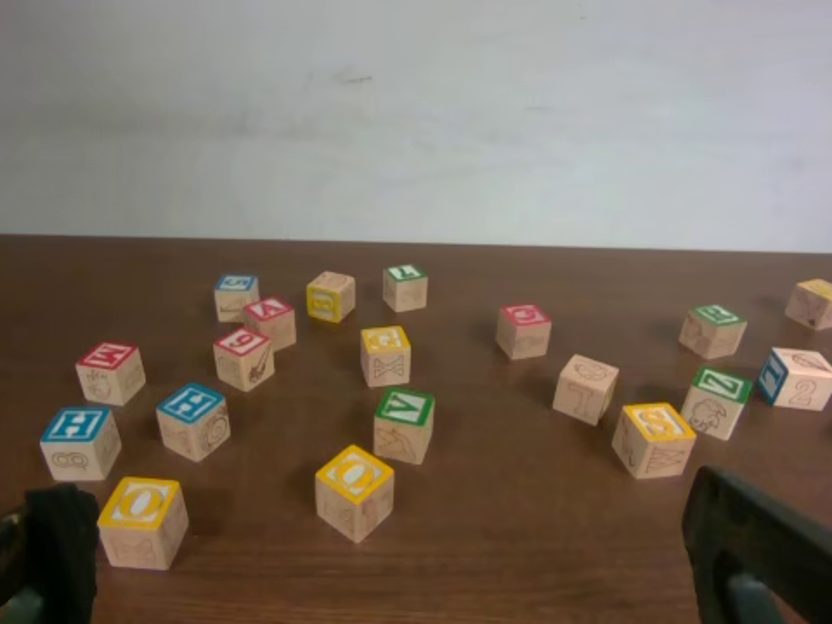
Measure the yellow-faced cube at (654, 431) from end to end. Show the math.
Real size: about 4.3 cm
Edge pixels: (654, 404), (654, 477)
Size in the image = 477 - 404 = 73 px
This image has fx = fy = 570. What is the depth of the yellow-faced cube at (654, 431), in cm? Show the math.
Depth = focal length * real size / size in the image = 570 * 4.3 / 73 = 33.6 cm
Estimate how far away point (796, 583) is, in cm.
6.4
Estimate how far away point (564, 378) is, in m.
0.371
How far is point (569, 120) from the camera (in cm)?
56.4
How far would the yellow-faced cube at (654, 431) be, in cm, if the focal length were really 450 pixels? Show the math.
Depth = focal length * real size / size in the image = 450 * 4.3 / 73 = 26.5 cm
